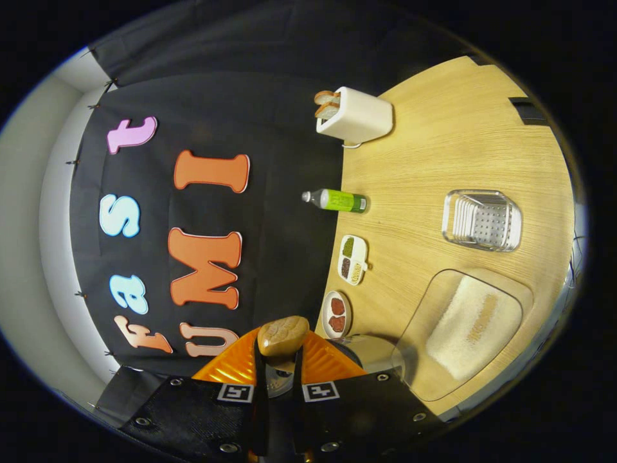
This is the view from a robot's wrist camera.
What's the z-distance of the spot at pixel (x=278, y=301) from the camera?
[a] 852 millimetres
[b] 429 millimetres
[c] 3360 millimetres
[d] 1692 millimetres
[a]
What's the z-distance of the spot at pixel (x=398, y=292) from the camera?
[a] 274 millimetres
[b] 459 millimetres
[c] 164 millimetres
[b]
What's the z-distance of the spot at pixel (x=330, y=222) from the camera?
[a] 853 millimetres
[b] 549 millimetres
[a]
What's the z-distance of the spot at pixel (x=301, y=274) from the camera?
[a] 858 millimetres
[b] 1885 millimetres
[a]
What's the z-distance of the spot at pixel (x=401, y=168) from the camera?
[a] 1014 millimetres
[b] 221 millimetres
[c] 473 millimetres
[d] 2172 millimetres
[c]
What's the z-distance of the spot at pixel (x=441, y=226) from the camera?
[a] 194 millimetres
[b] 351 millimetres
[b]
